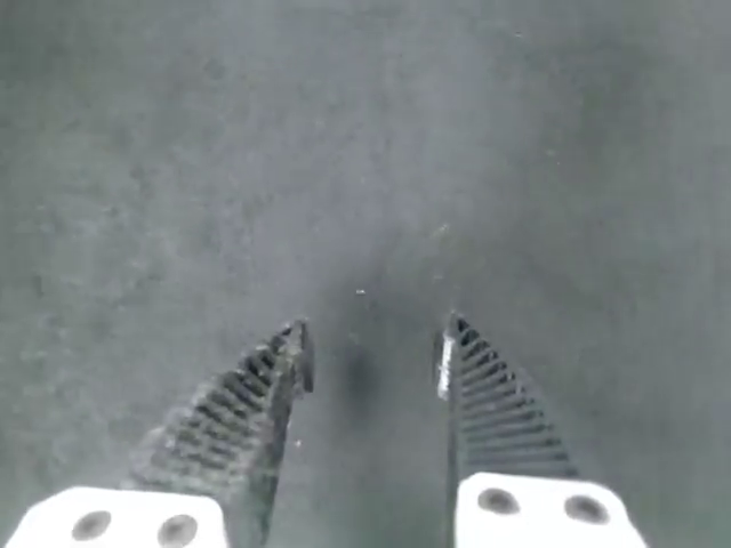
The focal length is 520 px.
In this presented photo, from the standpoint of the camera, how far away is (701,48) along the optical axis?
0.157 meters

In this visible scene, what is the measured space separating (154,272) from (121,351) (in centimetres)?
2.2

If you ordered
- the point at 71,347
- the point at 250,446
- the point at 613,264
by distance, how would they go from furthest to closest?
the point at 613,264 > the point at 71,347 > the point at 250,446

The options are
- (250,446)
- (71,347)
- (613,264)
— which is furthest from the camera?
(613,264)

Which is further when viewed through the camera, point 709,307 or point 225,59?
point 709,307

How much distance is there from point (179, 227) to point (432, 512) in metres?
0.106

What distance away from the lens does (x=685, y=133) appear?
0.515 ft

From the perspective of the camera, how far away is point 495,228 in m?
0.150

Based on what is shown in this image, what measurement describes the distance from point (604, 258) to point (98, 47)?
151 mm

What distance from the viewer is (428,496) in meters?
0.148

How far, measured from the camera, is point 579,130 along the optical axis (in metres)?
0.152

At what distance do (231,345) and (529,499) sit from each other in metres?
0.088

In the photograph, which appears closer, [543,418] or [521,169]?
[543,418]

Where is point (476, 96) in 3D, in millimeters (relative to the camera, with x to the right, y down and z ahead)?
(34, -49, 148)

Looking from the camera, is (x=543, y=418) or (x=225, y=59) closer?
(x=543, y=418)

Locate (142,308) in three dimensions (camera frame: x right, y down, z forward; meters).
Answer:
(-0.056, 0.011, 0.136)

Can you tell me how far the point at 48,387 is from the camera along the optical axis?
0.132 meters

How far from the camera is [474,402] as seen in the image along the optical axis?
9.9 cm

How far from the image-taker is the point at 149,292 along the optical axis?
0.446 ft

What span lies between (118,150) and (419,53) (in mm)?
85

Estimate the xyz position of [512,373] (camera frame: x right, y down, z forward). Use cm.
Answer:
(3.1, 2.1, 10.5)

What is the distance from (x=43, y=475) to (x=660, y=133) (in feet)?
0.643

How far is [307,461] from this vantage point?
144 millimetres
